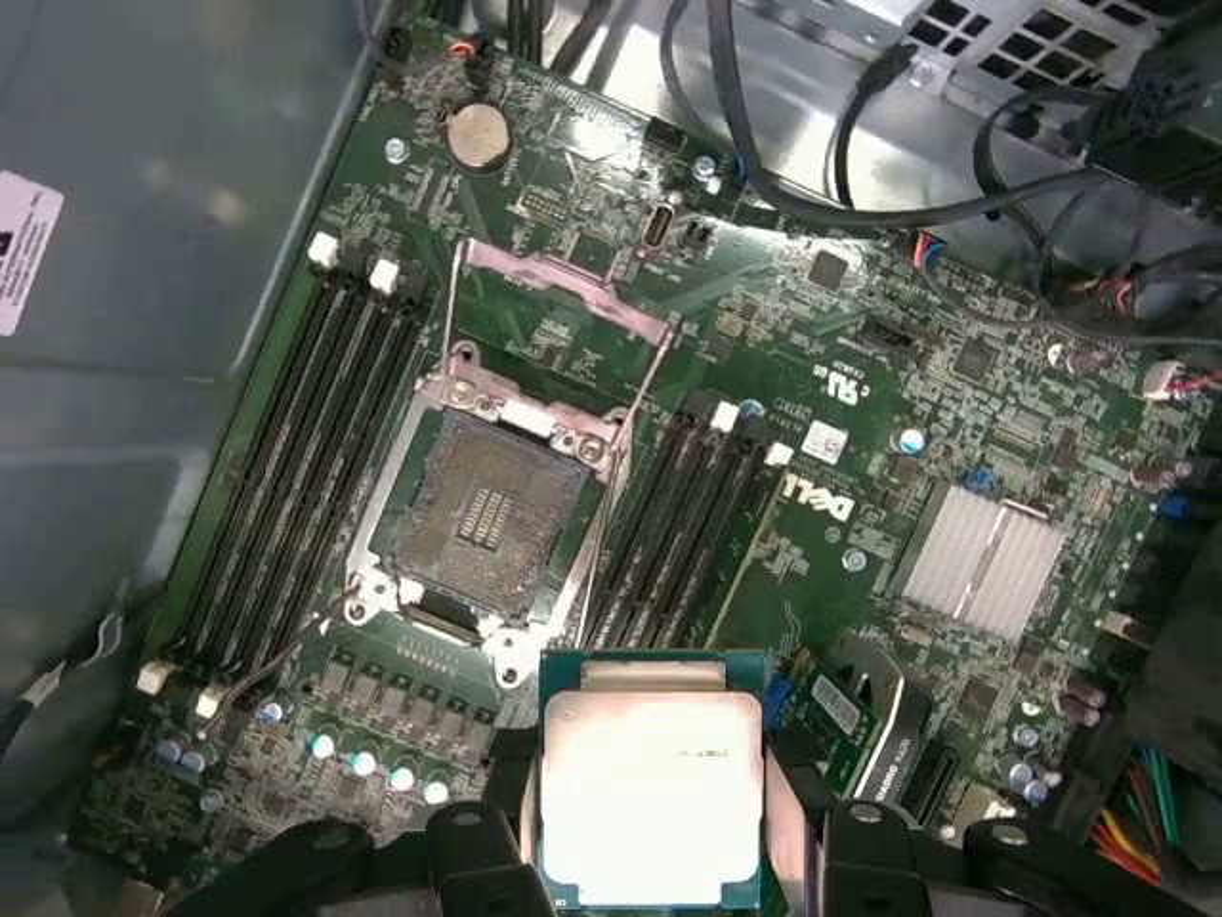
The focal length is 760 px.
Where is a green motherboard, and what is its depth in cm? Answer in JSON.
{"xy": [621, 287], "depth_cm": 25.5}
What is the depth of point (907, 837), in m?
0.100
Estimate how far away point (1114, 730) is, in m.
0.251
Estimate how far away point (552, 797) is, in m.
0.143
